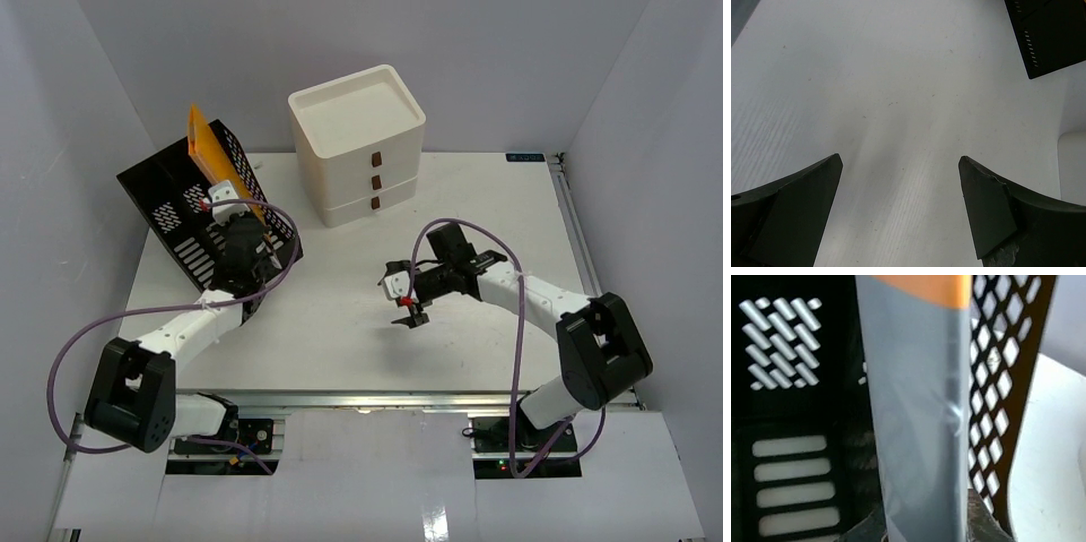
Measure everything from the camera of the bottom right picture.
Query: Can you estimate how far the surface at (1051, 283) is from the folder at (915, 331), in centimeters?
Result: 18.5
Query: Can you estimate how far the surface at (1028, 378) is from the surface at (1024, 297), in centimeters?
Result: 4.3
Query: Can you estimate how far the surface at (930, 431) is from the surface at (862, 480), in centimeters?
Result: 30.4
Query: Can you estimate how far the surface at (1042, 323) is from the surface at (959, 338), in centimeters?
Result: 18.8
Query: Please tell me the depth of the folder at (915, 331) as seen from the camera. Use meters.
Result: 0.066
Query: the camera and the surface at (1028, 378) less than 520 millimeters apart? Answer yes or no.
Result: yes
